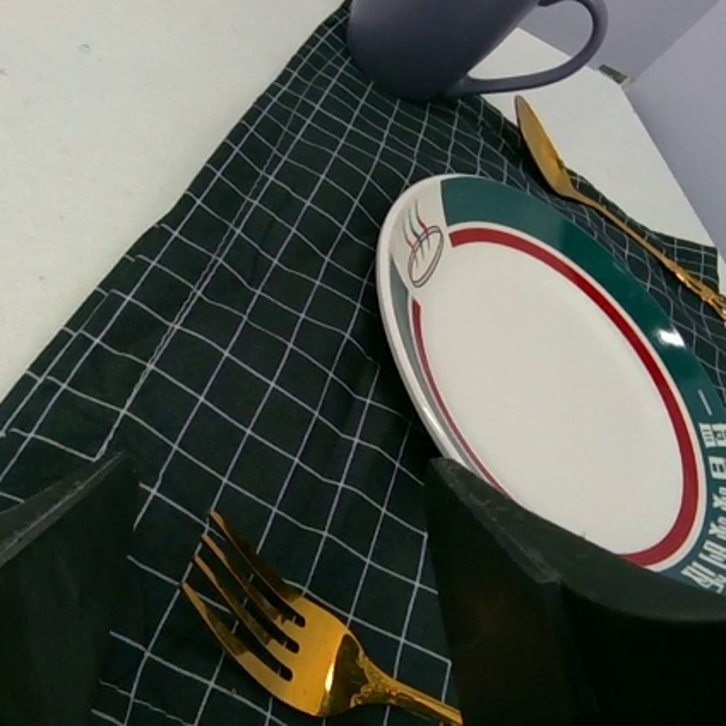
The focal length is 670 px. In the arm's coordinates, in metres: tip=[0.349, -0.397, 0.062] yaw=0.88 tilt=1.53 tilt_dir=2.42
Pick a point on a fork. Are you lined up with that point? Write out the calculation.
Fork: pixel (303, 630)
Going straight down, the gripper lands at: (216, 522)
Gap right in the image ≈ 0.026 m
Gap up in the image ≈ -0.022 m
Image right, in the arm's axes = (cos(yaw), sin(yaw)) = (cos(0.88), sin(0.88)) = (0.637, 0.771)
Image up, in the arm's axes = (-sin(yaw), cos(yaw)) = (-0.771, 0.637)
Move = gap right × image right + gap up × image up = 0.026 × (0.637, 0.771) + (-0.022) × (-0.771, 0.637) = (0.034, 0.006) m
Goal = tip + move = (0.349, -0.397) + (0.034, 0.006) = (0.383, -0.391) m
Distance to move = √(0.034² + 0.006²) = 0.035 m
Lined up (within 0.02 m)? 0.035 ≥ 0.02, so no
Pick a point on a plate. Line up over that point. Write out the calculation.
Plate: pixel (559, 375)
Going straight down, the gripper lands at: (216, 522)
Gap right in the image ≈ 0.147 m
Gap up in the image ≈ 0.102 m
Image right, in the arm's axes = (cos(yaw), sin(yaw)) = (cos(0.88), sin(0.88)) = (0.637, 0.771)
Image up, in the arm's axes = (-sin(yaw), cos(yaw)) = (-0.771, 0.637)
Move = gap right × image right + gap up × image up = 0.147 × (0.637, 0.771) + 0.102 × (-0.771, 0.637) = (0.015, 0.178) m
Goal = tip + move = (0.349, -0.397) + (0.015, 0.178) = (0.364, -0.219) m
Distance to move = √(0.015² + 0.178²) = 0.179 m
Lined up before moving (within 0.02 m)? 0.179 ≥ 0.02, so no
